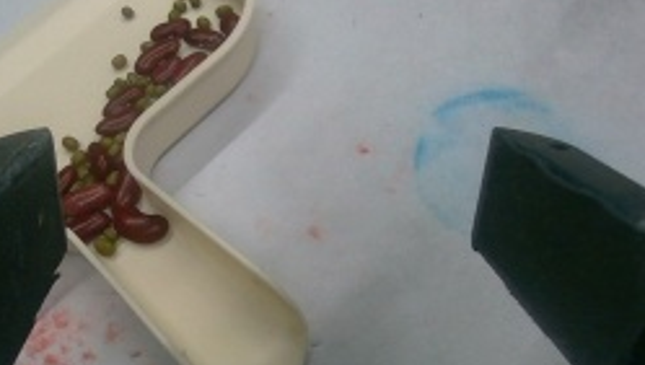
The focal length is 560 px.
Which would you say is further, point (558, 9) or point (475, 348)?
point (558, 9)

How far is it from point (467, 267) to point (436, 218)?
0.015 meters

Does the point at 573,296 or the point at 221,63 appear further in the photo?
the point at 221,63

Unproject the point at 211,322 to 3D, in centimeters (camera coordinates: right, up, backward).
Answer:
(-2.8, -3.6, -13.9)

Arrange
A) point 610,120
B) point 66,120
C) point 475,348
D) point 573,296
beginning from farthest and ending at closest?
point 66,120, point 610,120, point 475,348, point 573,296

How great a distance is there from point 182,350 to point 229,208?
4.2 cm

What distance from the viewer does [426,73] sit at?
0.176 metres

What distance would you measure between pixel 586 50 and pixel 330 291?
0.102m

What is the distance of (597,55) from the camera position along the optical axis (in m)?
0.172

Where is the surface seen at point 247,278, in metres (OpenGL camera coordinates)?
(-0.020, -0.025, -0.144)

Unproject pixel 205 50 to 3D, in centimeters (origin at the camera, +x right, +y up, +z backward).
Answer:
(-4.0, 4.5, -18.9)

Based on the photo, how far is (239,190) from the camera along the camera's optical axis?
0.160 meters

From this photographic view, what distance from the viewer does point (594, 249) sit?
8.0cm

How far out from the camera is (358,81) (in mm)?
177

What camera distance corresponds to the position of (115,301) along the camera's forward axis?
0.145 metres

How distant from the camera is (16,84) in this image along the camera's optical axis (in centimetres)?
19.3

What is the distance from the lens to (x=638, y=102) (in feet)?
0.533

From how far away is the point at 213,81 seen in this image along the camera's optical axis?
0.168 meters

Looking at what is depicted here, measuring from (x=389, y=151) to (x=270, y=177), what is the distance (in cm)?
3.4

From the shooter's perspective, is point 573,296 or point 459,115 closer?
point 573,296

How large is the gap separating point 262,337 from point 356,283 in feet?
0.088

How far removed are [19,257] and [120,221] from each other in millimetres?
72

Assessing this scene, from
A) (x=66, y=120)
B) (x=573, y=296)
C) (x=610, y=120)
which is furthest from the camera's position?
(x=66, y=120)
